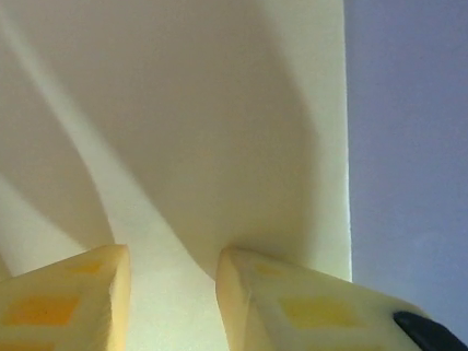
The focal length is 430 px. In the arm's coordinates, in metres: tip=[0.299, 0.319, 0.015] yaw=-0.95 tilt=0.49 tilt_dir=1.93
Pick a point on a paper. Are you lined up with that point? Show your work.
Paper: at (135, 47)
Going straight down, the gripper lands at: (185, 261)
Gap right in the picture ≈ -0.011 m
Gap up in the picture ≈ 0.048 m
Picture right, in the arm's axes = (cos(yaw), sin(yaw)) = (cos(-0.95), sin(-0.95)) = (0.582, -0.813)
Picture up, in the arm's axes = (-sin(yaw), cos(yaw)) = (0.813, 0.582)
Move = gap right × picture right + gap up × picture up = -0.011 × (0.582, -0.813) + 0.048 × (0.813, 0.582) = (0.033, 0.037) m
New position = tip + move = (0.299, 0.319) + (0.033, 0.037) = (0.332, 0.356) m
Length of the move = √(0.033² + 0.037²) = 0.050 m
Lined up (within 0.02 m)? 0.050 ≥ 0.02, so no
